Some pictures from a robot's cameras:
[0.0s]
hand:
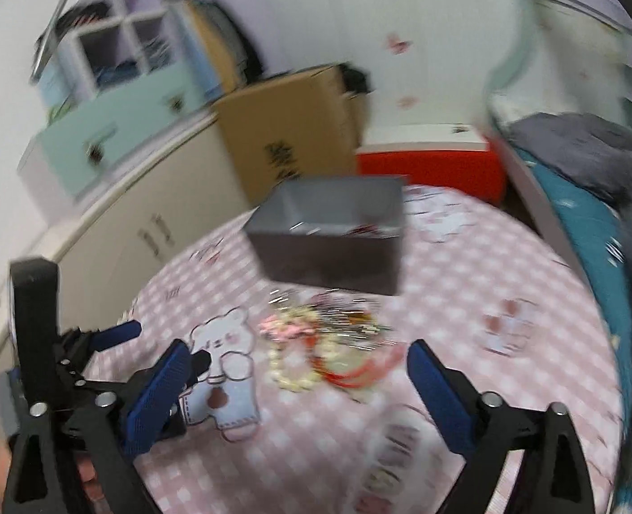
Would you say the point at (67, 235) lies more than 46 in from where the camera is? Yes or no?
No.
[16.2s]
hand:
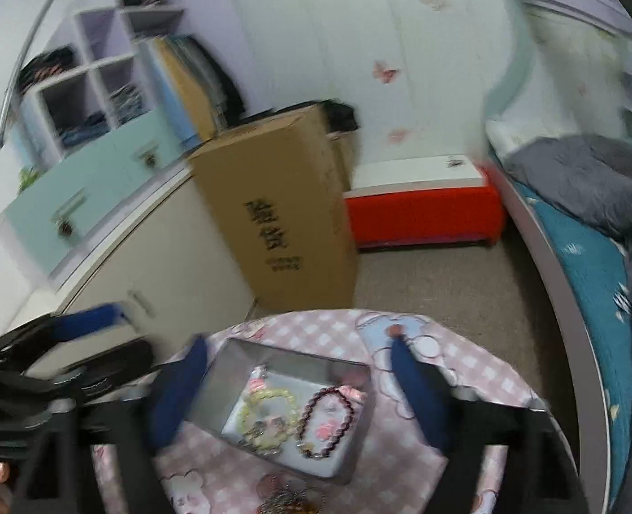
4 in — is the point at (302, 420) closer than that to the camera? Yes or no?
No.
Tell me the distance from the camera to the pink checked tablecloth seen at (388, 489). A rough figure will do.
The depth of the pink checked tablecloth seen at (388, 489) is 6 in.
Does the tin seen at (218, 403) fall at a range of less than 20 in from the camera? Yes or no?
Yes.
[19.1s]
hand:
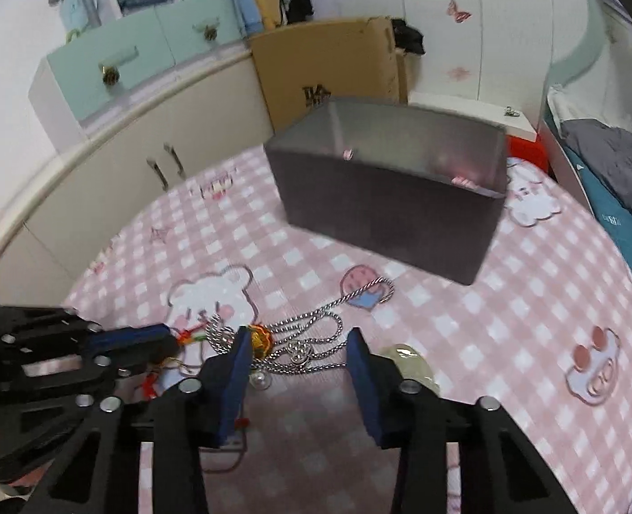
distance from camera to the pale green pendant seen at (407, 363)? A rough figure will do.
Along the camera's viewing axis, the pale green pendant seen at (407, 363) is 5 in out.
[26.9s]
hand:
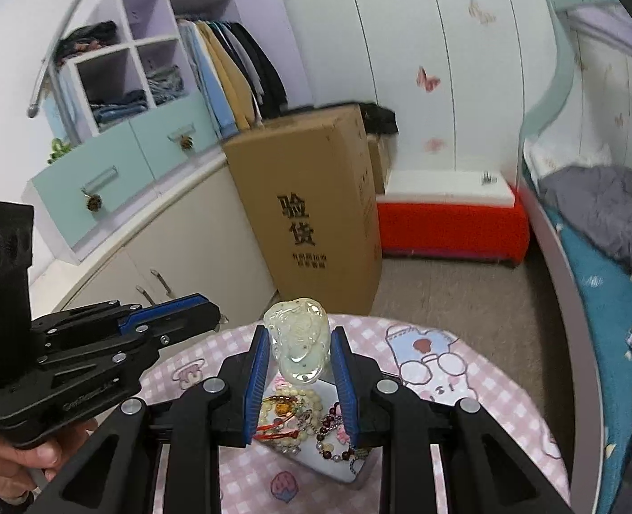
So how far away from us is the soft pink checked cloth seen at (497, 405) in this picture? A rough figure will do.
From the viewpoint of this photo, the soft pink checked cloth seen at (497, 405) is 8 in away.
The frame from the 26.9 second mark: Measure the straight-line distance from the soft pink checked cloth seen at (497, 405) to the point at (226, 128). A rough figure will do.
The estimated distance from the point at (226, 128) to the soft pink checked cloth seen at (497, 405) is 45 in.
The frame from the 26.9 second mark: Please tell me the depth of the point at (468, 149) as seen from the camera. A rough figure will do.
Along the camera's viewing axis, the point at (468, 149) is 48 in out.
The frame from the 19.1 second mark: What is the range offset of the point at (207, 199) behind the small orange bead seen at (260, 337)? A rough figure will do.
Behind the small orange bead seen at (260, 337), at a greater camera distance, sits the point at (207, 199), by 4 in.
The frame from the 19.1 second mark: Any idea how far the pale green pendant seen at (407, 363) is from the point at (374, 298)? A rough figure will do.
distance from the pale green pendant seen at (407, 363) to the point at (374, 298) is roughly 2 in
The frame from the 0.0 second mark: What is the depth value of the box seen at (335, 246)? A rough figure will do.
The photo places the box seen at (335, 246) at a depth of 9 in.
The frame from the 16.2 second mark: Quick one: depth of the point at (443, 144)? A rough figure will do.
The distance between the lens and the point at (443, 144) is 50 in.
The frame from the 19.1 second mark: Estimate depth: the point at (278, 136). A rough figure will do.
The distance between the lens and the point at (278, 136) is 7 in.
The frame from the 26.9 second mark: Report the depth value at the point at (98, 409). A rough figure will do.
The distance from the camera to the point at (98, 409) is 3 in.
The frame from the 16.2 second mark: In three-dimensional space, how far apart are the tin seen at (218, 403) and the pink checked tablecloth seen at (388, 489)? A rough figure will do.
distance from the tin seen at (218, 403) to the pink checked tablecloth seen at (388, 489) is roughly 7 in
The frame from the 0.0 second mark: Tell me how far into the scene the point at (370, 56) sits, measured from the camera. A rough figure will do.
The camera is separated from the point at (370, 56) by 46 in.
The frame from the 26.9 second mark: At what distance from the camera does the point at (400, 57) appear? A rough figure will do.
The camera is separated from the point at (400, 57) by 41 in.
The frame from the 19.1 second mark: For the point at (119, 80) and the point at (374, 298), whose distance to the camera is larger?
Of the point at (119, 80) and the point at (374, 298), the one with the larger depth is the point at (119, 80).
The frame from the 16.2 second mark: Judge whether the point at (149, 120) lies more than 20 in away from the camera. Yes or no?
Yes.
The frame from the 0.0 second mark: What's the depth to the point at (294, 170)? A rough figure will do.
Seen from the camera, the point at (294, 170) lies at a depth of 40 in.
